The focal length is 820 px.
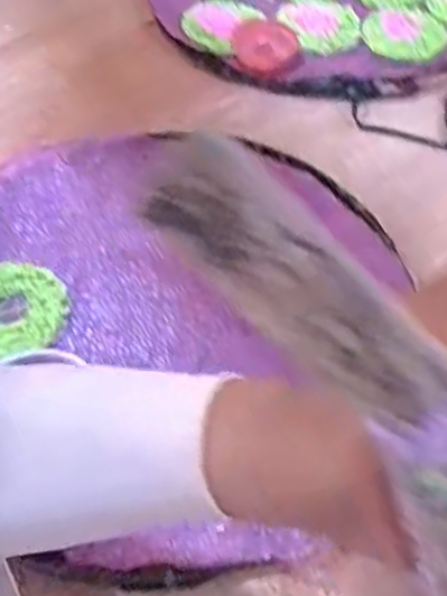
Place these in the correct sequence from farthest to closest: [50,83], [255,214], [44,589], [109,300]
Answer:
[50,83] > [109,300] > [44,589] > [255,214]

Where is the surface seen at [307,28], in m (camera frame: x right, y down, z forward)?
(0.081, -0.260, 0.766)

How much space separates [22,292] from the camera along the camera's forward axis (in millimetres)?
597

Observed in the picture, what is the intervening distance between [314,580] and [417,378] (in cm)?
33.7

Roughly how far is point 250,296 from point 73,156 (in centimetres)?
52.4

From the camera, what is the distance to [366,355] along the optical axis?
0.618 feet

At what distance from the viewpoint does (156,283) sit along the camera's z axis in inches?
23.57

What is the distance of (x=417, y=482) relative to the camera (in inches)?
7.97

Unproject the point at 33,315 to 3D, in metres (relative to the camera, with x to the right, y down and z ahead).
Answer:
(-0.135, 0.011, 0.593)

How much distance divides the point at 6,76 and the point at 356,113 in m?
0.321

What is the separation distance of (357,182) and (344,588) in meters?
0.315

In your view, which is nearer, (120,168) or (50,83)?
(120,168)

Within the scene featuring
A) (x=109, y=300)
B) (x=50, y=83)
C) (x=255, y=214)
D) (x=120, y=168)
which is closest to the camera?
(x=255, y=214)

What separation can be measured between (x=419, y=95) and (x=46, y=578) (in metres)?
0.498

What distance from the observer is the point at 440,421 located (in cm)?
19.4

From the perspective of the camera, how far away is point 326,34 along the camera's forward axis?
2.482 feet

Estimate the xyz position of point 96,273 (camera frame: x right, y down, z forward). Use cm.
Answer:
(-9.4, -1.9, 61.1)

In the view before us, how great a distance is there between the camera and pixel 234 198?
17.2 cm

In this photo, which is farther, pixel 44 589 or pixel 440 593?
pixel 44 589

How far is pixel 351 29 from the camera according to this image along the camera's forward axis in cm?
76.2

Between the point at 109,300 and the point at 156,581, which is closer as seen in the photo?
the point at 156,581

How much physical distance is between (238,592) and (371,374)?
0.335 m

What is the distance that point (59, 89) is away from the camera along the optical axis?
2.384ft
